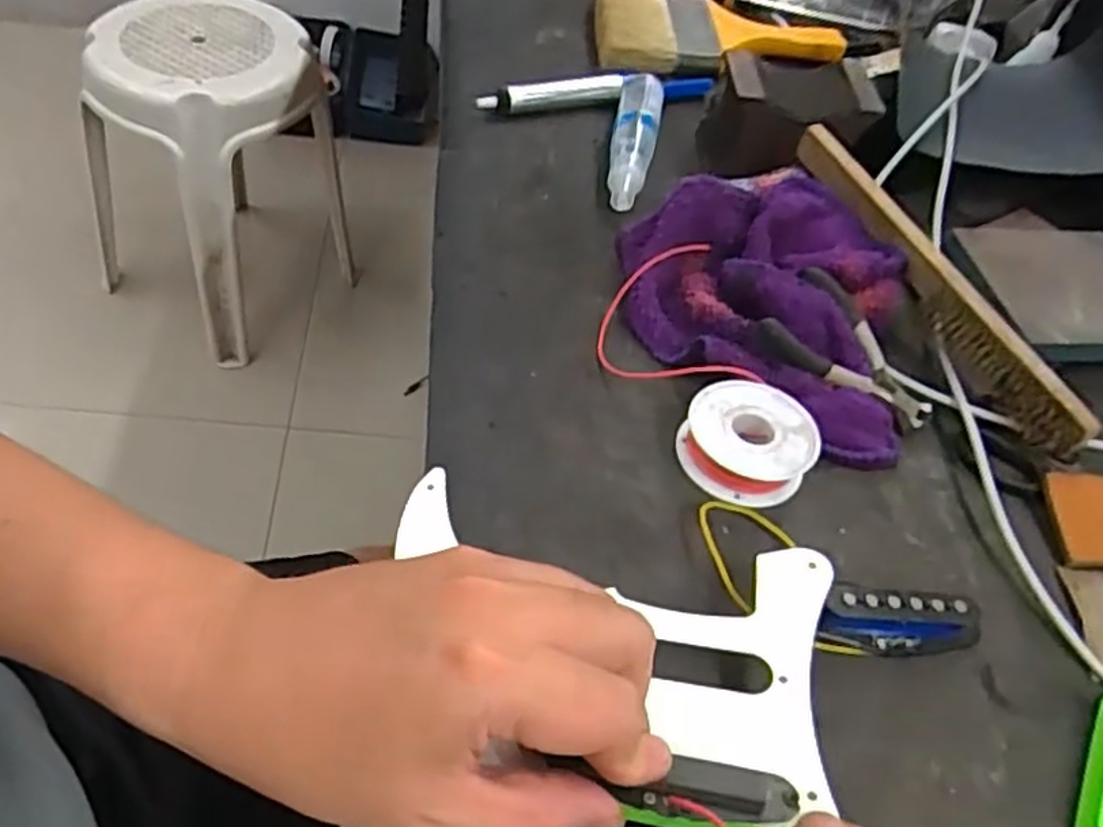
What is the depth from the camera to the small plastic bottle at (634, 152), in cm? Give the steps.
Opposite edges: (645, 73), (621, 213)
Physical size across the view ≈ 9.5 cm
Size in the image = sqrt((645 - 621)^2 + (213 - 73)^2) = 142 px
Focal length ≈ 860 px
Depth = focal length * physical size / size in the image = 860 * 9.5 / 142 = 57.5 cm
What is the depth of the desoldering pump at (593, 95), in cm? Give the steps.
Opposite edges: (474, 103), (714, 82)
Physical size across the view ≈ 17.1 cm
Size in the image = sqrt((714 - 474)^2 + (103 - 82)^2) = 241 px
Depth = focal length * physical size / size in the image = 860 * 17.1 / 241 = 61.0 cm
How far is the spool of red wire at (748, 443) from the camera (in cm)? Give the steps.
Opposite edges: (674, 445), (822, 445)
Physical size across the view ≈ 7.1 cm
Size in the image = 822 - 674 = 148 px
Depth = focal length * physical size / size in the image = 860 * 7.1 / 148 = 41.3 cm
